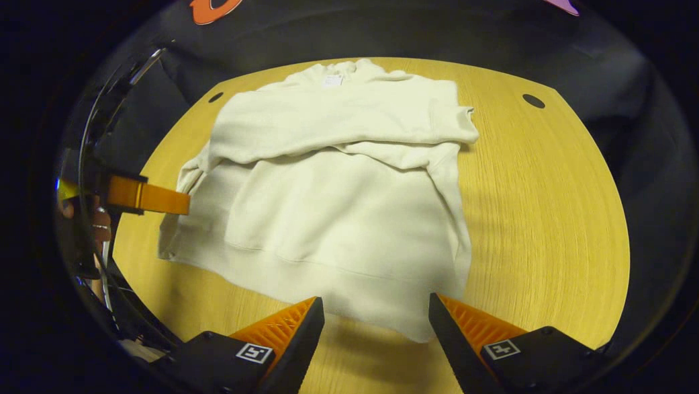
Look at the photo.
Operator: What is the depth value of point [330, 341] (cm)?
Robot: 15.6cm
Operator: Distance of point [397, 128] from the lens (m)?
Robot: 0.254m
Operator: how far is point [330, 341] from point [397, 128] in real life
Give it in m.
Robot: 0.279m
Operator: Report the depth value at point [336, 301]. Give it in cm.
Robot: 17.4cm
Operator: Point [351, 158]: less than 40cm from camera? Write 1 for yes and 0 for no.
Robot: 1
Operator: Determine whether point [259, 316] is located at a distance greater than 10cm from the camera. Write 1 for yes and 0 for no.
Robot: 1
